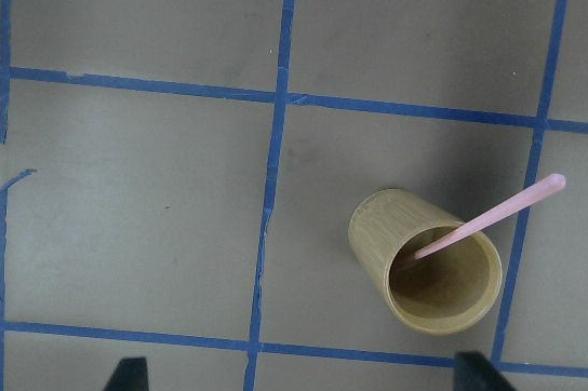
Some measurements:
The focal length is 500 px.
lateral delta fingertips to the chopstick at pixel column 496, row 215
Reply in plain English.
Around 12.7 cm to the right.
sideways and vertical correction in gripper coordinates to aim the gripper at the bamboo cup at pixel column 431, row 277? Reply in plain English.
It's 13.4 cm to the right and 5.1 cm down in the gripper's frame.
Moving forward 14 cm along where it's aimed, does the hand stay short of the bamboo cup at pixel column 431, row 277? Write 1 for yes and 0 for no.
1
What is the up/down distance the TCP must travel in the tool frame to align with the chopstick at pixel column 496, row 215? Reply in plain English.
2.4 cm up in the wrist view.
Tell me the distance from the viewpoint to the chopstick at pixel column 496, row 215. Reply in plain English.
Roughly 29.6 cm.
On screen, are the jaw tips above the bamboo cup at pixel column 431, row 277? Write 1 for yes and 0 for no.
0.
